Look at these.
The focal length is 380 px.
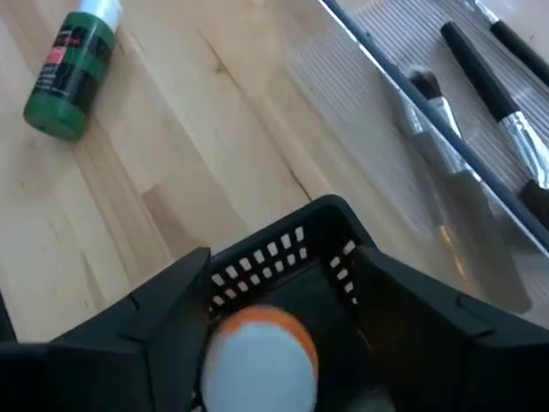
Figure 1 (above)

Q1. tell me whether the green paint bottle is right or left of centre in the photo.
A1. left

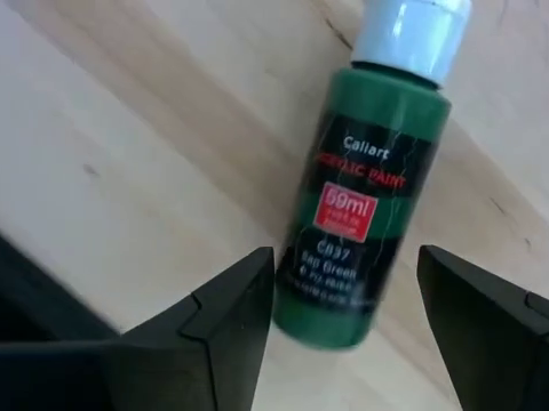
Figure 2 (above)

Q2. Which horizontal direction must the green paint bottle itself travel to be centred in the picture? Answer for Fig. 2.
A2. left

